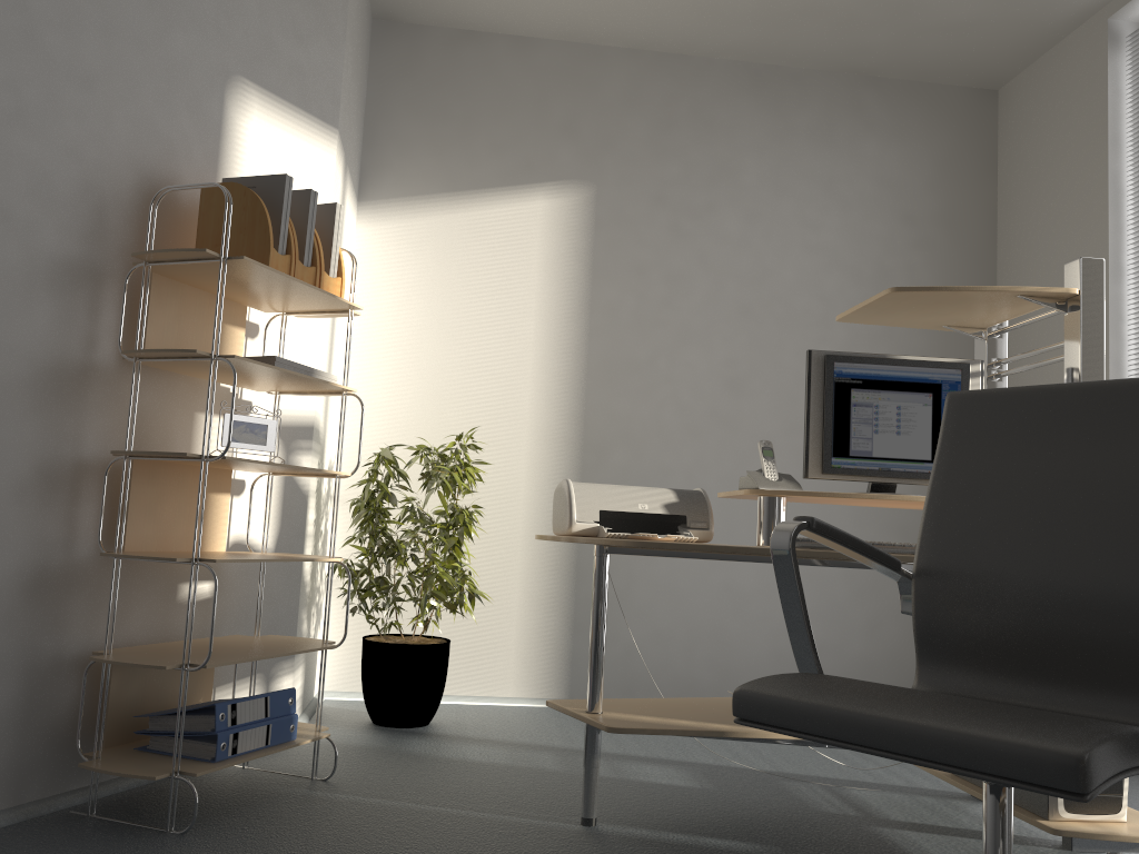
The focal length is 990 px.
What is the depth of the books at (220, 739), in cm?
260.7
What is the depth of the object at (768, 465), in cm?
284.2
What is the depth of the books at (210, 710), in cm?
261.6
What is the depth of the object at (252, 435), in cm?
269.3
